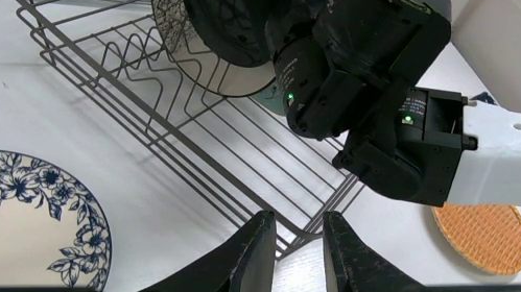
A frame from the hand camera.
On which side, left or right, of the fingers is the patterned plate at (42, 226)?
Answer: left
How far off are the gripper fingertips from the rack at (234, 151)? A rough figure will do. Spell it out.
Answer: three hundred eighty-three millimetres
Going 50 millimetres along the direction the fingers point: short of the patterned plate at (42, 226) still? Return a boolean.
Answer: true
